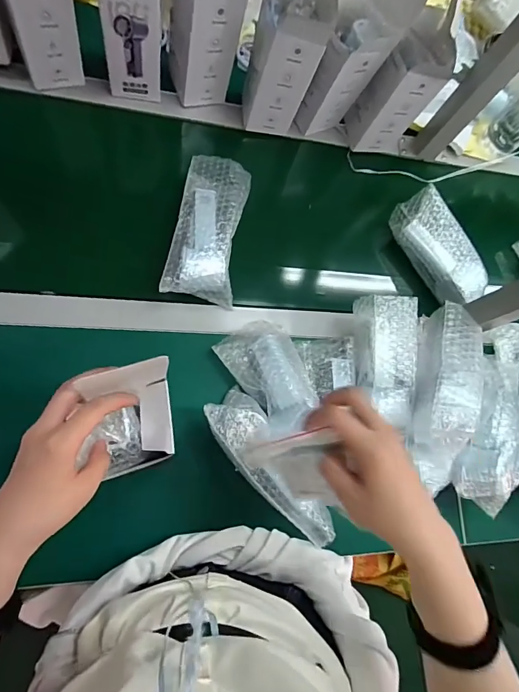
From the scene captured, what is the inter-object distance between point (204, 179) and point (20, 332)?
1.034ft

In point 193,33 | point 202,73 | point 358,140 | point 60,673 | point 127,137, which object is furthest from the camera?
point 127,137

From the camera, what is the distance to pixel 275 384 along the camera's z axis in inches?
19.51

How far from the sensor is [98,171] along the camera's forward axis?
79.0 centimetres

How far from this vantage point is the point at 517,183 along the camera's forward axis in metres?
0.876

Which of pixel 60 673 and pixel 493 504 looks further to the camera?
pixel 493 504

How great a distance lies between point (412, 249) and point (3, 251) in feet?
2.372

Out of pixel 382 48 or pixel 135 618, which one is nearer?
pixel 135 618

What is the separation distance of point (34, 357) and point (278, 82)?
0.499 meters

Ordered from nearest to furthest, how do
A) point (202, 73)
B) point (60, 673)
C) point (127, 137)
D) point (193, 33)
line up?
point (60, 673)
point (193, 33)
point (202, 73)
point (127, 137)

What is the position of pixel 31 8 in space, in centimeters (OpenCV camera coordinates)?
(-27.0, -40.0, 47.8)

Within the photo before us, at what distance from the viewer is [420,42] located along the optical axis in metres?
0.556

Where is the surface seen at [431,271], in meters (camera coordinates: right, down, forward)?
(0.273, -0.119, 0.640)

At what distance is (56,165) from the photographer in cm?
72.2

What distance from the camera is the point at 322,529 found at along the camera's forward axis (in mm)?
457

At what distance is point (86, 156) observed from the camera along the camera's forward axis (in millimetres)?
747

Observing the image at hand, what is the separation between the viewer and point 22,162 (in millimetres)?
666

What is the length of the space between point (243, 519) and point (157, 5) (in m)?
0.637

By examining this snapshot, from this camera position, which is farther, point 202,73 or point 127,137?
point 127,137

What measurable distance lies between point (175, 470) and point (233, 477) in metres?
0.072

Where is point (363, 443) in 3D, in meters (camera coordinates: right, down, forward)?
(0.073, 0.068, 0.282)

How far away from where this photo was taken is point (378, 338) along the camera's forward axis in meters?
0.528

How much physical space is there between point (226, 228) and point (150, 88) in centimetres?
25.9
